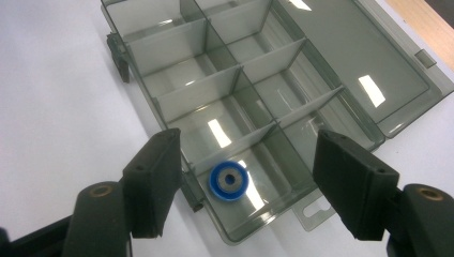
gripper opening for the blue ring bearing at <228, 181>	29 millimetres
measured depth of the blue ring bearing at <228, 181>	173 millimetres
